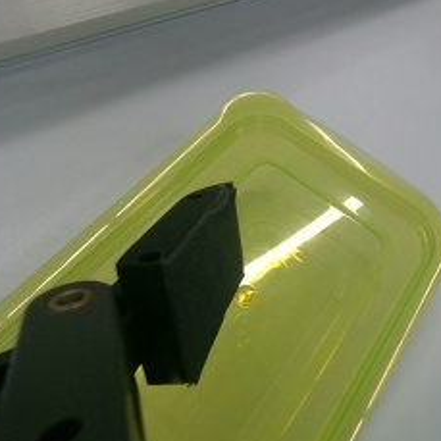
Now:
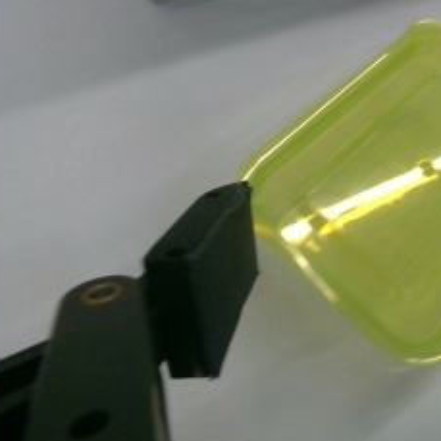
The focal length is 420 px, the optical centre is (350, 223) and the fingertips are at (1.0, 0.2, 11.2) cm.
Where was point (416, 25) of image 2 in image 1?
[236, 101]
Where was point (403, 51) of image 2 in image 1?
[221, 133]
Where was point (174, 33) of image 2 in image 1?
out of view
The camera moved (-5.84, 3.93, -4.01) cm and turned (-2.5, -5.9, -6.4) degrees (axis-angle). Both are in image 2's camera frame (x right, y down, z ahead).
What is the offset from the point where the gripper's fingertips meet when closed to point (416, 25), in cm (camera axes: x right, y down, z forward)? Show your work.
In image 1: (236, 101)
Lens distortion: small
Without the rotation = (236, 101) rotated by (2.5, 5.9, 6.4) degrees = (295, 74)
Parallax in x = 295 - 416 = -121 px
Pixels from centre = 295 - 350 = -55 px
Depth = (focal length * move right - pixels from centre * move ahead) / parallax = (420 * (-5.84) - (-55) * (-4.01)) / (-121) = (-2452.8 - 220.55) / (-121) = -2673.35 / (-121) = 22.1 cm
Right of the camera = (x - centre x) * depth / focal length = (416 - 350) * 22.1 / 420 = 3.5 cm
Down from the camera = (y - centre y) * depth / focal length = (25 - 223) * 22.1 / 420 = -10.4 cm
From the fingertips = (right, down, depth) - fingertips = (3.5, -10.4, 22.1) - (1.0, 0.2, 11.2) = (2.5, -10.6, 10.9) cm
Would closing now pinch that exact spot? no
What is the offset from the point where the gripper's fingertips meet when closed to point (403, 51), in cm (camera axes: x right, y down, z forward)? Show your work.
In image 1: (221, 133)
Lens distortion: small
Without the rotation = (221, 133) rotated by (2.5, 5.9, 6.4) degrees = (277, 105)
Parallax in x = 277 - 403 = -126 px
Pixels from centre = 277 - 350 = -73 px
Depth = (focal length * move right - pixels from centre * move ahead) / parallax = (420 * (-5.84) - (-73) * (-4.01)) / (-126) = (-2452.8 - 292.73) / (-126) = -2745.53 / (-126) = 21.8 cm
Right of the camera = (x - centre x) * depth / focal length = (403 - 350) * 21.8 / 420 = 2.8 cm
Down from the camera = (y - centre y) * depth / focal length = (51 - 223) * 21.8 / 420 = -8.9 cm
From the fingertips = (right, down, depth) - fingertips = (2.8, -8.9, 21.8) - (1.0, 0.2, 11.2) = (1.8, -9.1, 10.6) cm
Would closing now pinch that exact spot? no
